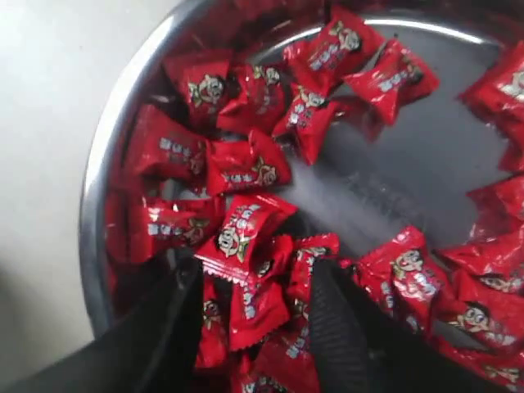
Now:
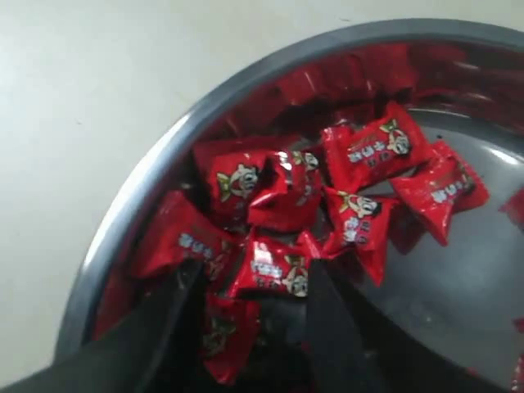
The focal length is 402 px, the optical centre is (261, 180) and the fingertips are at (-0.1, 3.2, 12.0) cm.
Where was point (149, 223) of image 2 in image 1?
[132, 132]
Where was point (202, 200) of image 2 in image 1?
[178, 107]
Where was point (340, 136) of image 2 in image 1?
[298, 51]
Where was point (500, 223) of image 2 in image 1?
[453, 109]
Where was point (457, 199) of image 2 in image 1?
[402, 87]
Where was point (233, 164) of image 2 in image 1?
[200, 75]
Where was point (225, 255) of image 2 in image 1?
[203, 152]
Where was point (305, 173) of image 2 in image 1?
[266, 86]
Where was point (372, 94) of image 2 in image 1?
[322, 1]
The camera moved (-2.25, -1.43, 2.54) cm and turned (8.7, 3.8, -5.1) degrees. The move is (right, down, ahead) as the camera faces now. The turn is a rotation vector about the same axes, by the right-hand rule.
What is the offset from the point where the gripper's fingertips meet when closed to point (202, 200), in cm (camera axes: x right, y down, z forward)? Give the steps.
Match in image 1: (178, 107)
Lens distortion: small
Corrected for the turn = (178, 107) rotated by (-8.7, -3.8, 5.1) degrees = (156, 160)
Disparity in x = 156 - 202 = -46 px
Pixels from centre = 156 - 261 = -105 px
Depth = (focal length · move right - pixels from centre · move ahead) / disparity = (402 · (-2.25) - (-105) · 2.54) / (-46) = (-904.5 - (-266.7)) / (-46) = -637.8 / (-46) = 13.9 cm
Right of the camera = (x - centre x) · depth / focal length = (202 - 261) · 13.9 / 402 = -2.0 cm
Down from the camera = (y - centre y) · depth / focal length = (200 - 180) · 13.9 / 402 = 0.7 cm
From the fingertips = (right, down, depth) - fingertips = (-2.0, 0.7, 13.9) - (-0.1, 3.2, 12.0) = (-1.9, -2.5, 1.9) cm
Between the fingers? no
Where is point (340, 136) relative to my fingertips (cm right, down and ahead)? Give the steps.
Match in image 1: (298, 51)
Lens distortion: small
Corrected for the turn = (298, 51) rotated by (-8.7, -3.8, 5.1) degrees = (279, 118)
Disparity in x = 279 - 340 = -61 px
Pixels from centre = 279 - 261 = 18 px
Depth = (focal length · move right - pixels from centre · move ahead) / disparity = (402 · (-2.25) - 18 · 2.54) / (-61) = (-904.5 - 45.72) / (-61) = -950.22 / (-61) = 15.6 cm
Right of the camera = (x - centre x) · depth / focal length = (340 - 261) · 15.6 / 402 = 3.1 cm
Down from the camera = (y - centre y) · depth / focal length = (136 - 180) · 15.6 / 402 = -1.7 cm
From the fingertips = (right, down, depth) - fingertips = (3.1, -1.7, 15.6) - (-0.1, 3.2, 12.0) = (3.2, -4.9, 3.6) cm
Between the fingers? no
